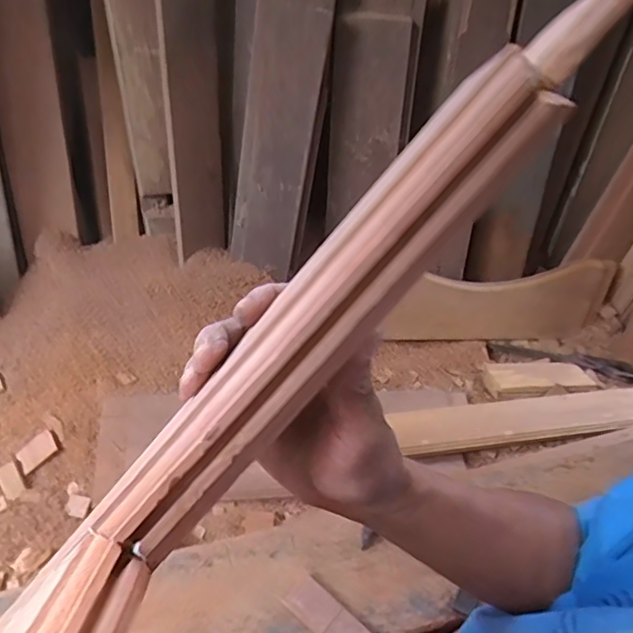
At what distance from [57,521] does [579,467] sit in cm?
87.3

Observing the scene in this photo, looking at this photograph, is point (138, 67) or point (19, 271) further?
point (19, 271)

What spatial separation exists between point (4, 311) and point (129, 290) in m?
0.279

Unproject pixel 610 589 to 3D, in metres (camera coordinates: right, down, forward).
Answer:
(0.176, 0.164, 0.325)

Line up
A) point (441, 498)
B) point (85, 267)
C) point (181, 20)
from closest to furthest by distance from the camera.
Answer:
point (441, 498) < point (181, 20) < point (85, 267)

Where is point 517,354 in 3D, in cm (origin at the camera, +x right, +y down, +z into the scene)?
(49.2, 9.4, 134.0)

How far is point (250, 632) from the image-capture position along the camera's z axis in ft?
2.267

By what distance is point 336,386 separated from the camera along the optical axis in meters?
0.270

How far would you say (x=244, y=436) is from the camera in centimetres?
24.2

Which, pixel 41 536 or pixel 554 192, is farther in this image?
pixel 554 192

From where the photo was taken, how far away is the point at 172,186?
3.532ft

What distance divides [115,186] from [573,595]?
1106mm

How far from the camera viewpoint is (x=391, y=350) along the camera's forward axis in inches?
48.63

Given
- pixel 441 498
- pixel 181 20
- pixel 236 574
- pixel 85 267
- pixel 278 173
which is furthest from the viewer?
pixel 85 267

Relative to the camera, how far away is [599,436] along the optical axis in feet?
3.661

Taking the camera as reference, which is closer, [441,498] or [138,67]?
[441,498]

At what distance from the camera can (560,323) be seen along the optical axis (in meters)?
1.425

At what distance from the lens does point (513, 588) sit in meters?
0.370

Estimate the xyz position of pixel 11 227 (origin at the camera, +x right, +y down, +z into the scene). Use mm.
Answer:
(-604, -176, 1096)

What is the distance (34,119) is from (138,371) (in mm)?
509

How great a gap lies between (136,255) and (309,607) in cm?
78.6

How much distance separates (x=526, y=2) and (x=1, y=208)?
996 mm

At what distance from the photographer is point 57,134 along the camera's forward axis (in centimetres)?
107.0
